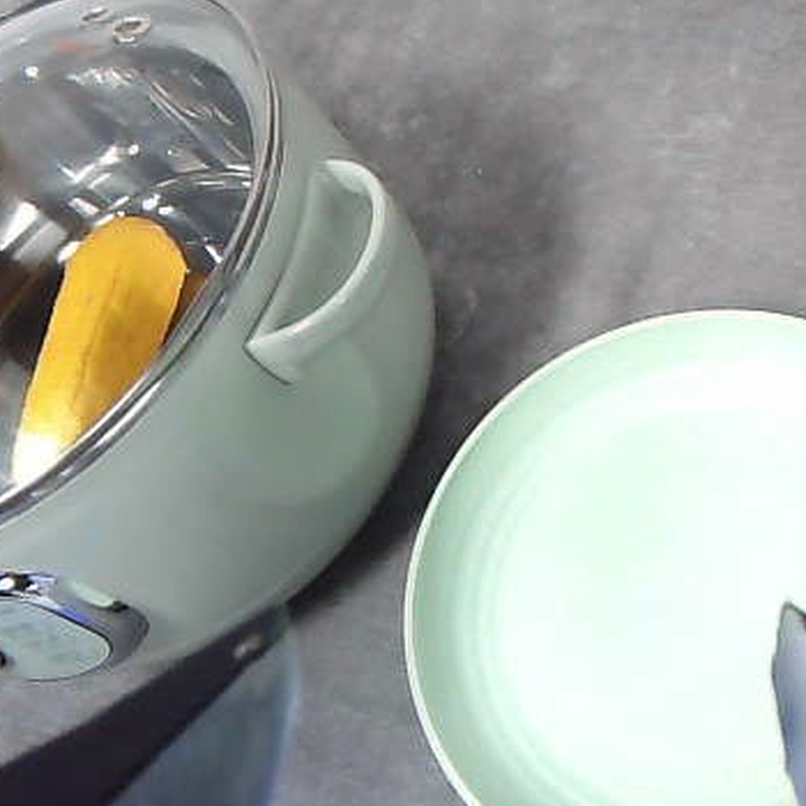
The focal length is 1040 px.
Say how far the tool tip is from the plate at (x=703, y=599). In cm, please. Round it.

23

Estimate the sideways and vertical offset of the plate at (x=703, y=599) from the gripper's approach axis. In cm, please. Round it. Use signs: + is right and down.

(6, 11)

